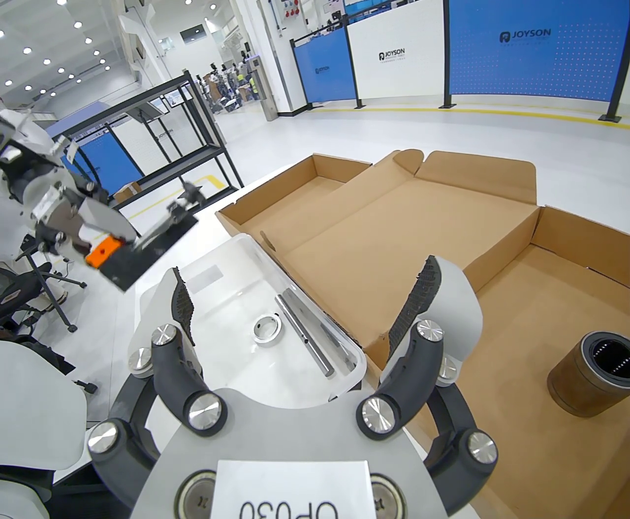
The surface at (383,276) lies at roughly 30.3 cm from the camera.
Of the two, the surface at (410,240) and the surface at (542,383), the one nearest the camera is the surface at (542,383).
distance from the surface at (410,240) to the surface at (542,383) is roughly 21.0 cm
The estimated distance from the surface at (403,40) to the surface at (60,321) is 429.6 cm.
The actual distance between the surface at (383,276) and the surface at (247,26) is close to 528.9 cm.
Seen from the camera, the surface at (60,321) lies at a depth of 183.8 cm.
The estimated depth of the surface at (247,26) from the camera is 372.0 cm.
